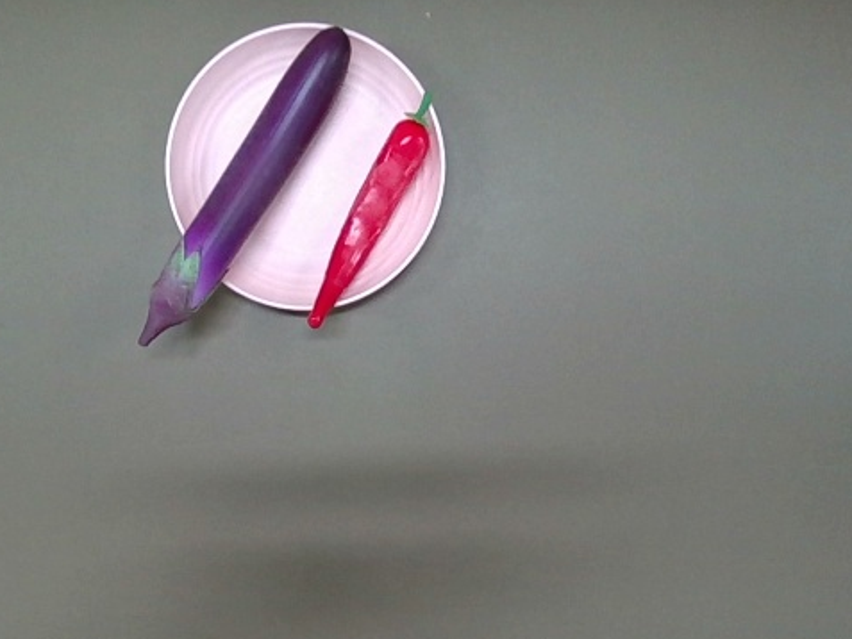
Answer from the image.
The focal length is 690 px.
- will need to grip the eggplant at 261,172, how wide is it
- 3.7 cm
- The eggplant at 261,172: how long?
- 24.9 cm
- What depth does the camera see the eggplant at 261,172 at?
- 46.7 cm
